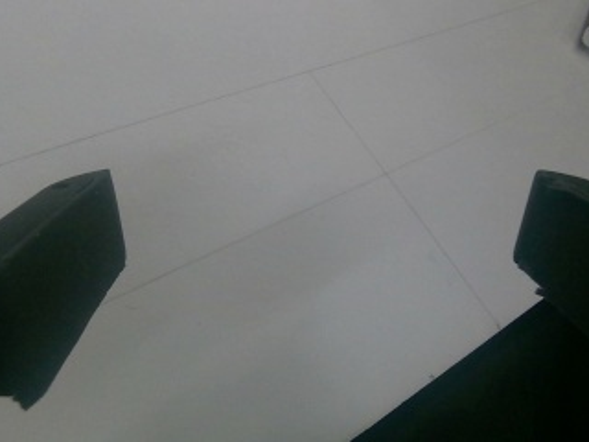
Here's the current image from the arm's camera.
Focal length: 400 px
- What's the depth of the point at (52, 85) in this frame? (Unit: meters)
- ~0.23 metres
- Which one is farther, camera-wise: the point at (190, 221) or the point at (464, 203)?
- The point at (464, 203)
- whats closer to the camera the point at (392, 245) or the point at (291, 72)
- The point at (392, 245)
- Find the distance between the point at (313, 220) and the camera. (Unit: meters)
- ~0.22 metres
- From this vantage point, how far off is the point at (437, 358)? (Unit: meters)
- ~0.20 metres
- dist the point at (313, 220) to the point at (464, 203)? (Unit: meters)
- ~0.10 metres
